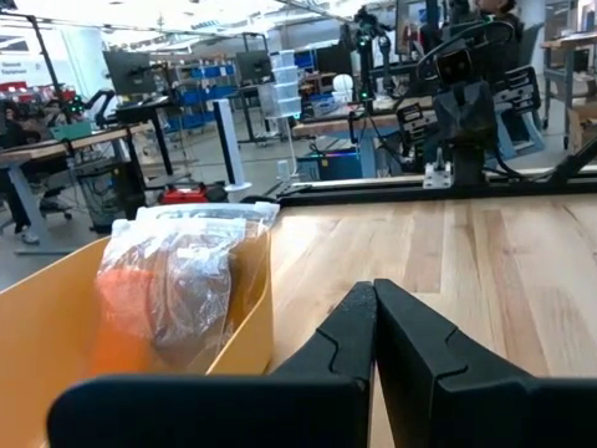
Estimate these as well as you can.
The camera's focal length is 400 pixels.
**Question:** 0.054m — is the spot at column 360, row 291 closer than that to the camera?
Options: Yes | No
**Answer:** No

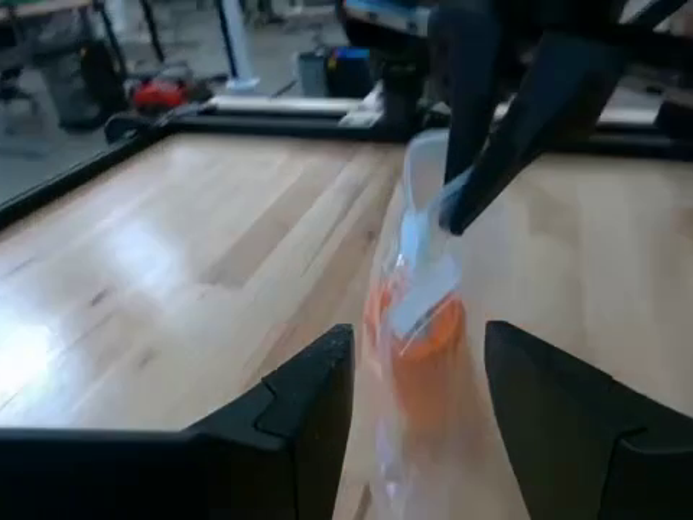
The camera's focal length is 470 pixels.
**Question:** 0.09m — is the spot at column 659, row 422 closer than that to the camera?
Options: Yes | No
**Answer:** Yes

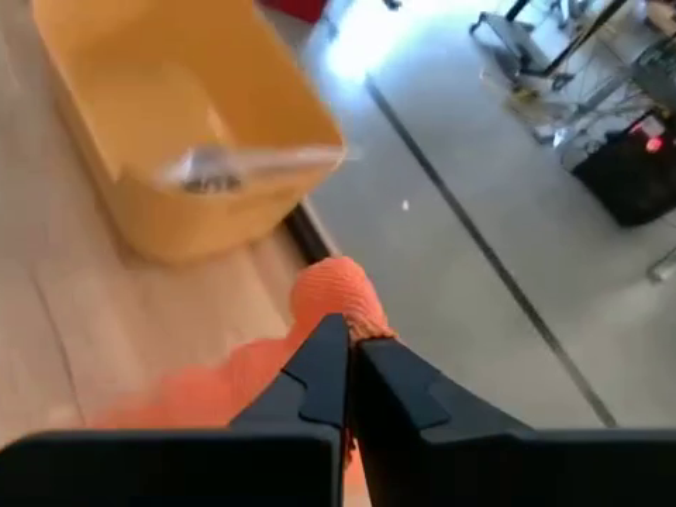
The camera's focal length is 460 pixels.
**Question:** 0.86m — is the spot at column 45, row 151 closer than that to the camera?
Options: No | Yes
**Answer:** Yes

